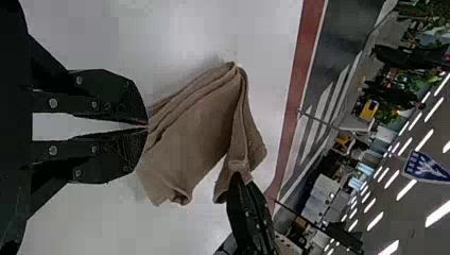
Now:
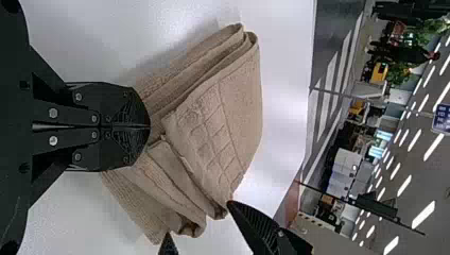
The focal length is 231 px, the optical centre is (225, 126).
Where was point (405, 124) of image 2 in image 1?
[387, 162]
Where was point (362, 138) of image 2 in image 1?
[344, 168]
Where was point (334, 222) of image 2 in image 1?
[304, 245]
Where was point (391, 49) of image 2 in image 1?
[383, 89]
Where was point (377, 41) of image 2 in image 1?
[371, 81]
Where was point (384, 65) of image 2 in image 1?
[375, 103]
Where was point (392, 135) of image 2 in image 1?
[373, 170]
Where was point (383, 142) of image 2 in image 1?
[364, 176]
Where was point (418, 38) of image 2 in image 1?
[411, 84]
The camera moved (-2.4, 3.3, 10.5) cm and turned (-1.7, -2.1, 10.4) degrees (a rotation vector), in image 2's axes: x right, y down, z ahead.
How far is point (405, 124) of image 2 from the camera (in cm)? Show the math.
Same point in image 1: (387, 162)
Lens distortion: small
Corrected for the turn = (387, 162) rotated by (1.7, 2.1, -10.4) degrees = (403, 125)
Parallax in x = 403 − 405 = -2 px, too small to triangulate
Estimated depth ≈ 700.5 cm
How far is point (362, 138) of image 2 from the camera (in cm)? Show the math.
Same point in image 1: (344, 168)
Lens distortion: small
Corrected for the turn = (344, 168) rotated by (1.7, 2.1, -10.4) degrees = (360, 139)
Parallax in x = 360 − 362 = -2 px, too small to triangulate
Estimated depth ≈ 754.4 cm
